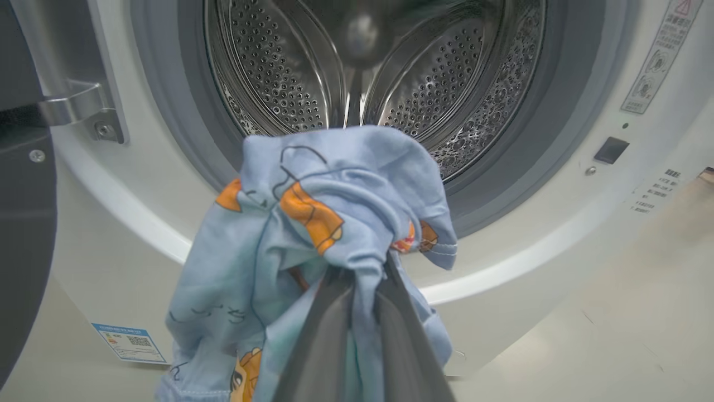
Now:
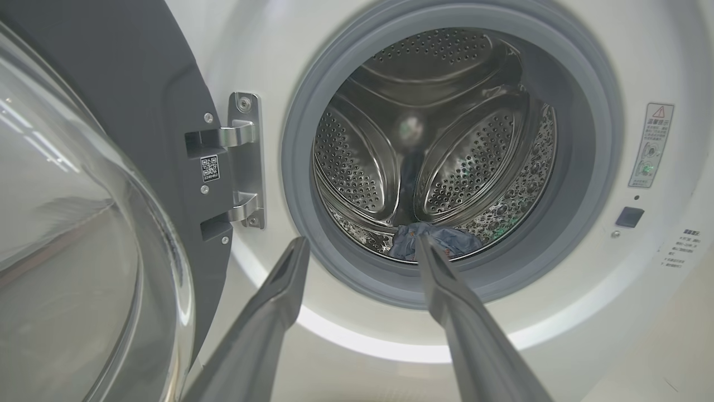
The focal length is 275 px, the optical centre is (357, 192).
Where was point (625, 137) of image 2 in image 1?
[636, 37]
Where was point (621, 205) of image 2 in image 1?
[606, 134]
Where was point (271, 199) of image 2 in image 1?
[127, 95]
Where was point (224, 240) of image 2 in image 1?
[35, 155]
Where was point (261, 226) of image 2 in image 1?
[120, 140]
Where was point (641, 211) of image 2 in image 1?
[625, 144]
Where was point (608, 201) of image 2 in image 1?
[594, 128]
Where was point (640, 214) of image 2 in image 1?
[623, 147]
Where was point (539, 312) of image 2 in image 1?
[487, 256]
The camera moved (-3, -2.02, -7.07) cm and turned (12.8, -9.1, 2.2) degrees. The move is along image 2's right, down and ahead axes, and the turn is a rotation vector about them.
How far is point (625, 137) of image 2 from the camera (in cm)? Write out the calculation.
In image 1: (636, 37)
Lens distortion: too large to triangulate
Estimated depth ~ 21.1 cm
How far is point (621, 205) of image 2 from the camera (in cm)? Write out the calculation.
In image 1: (606, 134)
Lens distortion: too large to triangulate
Estimated depth ~ 23.5 cm
